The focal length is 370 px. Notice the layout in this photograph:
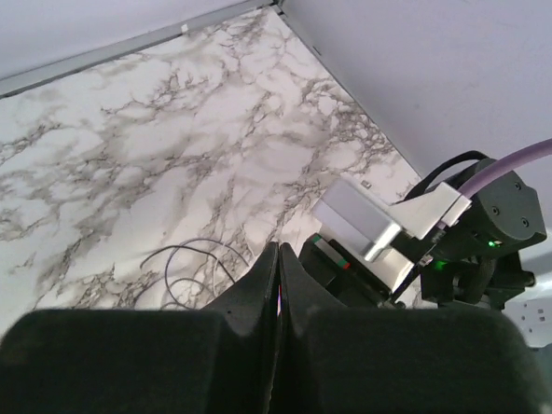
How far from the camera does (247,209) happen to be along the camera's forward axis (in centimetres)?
59.5

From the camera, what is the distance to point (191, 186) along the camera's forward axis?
22.46 inches

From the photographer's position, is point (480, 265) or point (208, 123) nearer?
point (480, 265)

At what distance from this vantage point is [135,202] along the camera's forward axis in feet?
1.719

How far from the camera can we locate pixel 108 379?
0.030m

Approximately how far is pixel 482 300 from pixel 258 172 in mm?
407

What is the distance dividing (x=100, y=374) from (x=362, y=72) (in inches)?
35.77

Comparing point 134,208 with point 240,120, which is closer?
point 134,208

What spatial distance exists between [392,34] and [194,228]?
1.898 feet

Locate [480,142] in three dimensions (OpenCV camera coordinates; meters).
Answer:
(0.436, -0.138, 0.761)

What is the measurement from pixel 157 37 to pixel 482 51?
1.979ft

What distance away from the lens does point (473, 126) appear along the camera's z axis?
29.65 inches

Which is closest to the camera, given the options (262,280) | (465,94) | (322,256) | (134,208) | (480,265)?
(262,280)

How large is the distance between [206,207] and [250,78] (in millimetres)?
292

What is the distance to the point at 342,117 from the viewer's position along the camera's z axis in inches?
30.43

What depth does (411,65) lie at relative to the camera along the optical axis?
0.767 meters

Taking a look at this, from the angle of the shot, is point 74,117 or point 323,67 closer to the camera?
point 74,117

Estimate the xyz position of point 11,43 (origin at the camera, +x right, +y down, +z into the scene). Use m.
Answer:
(-0.362, -0.224, 0.500)

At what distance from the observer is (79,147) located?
52.0 centimetres

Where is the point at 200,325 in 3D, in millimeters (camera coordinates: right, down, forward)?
(-7, 11, 33)

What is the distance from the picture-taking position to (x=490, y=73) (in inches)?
26.65

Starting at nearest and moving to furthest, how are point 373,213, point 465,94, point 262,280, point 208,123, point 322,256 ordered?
point 262,280
point 373,213
point 322,256
point 208,123
point 465,94

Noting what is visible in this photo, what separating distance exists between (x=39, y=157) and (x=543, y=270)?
0.591m
